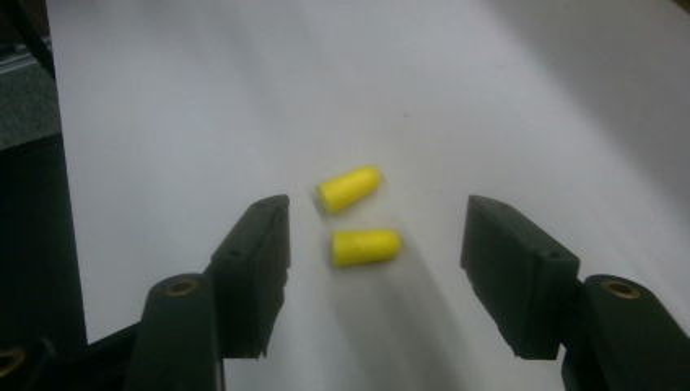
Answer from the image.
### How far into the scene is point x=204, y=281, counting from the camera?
0.063 m

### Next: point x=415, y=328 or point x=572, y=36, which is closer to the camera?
point x=415, y=328

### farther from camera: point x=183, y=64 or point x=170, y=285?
point x=183, y=64

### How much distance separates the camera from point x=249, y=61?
0.171 m

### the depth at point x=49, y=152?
0.159 m

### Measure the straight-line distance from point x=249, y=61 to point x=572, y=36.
0.160 m

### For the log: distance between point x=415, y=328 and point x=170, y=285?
0.086 m

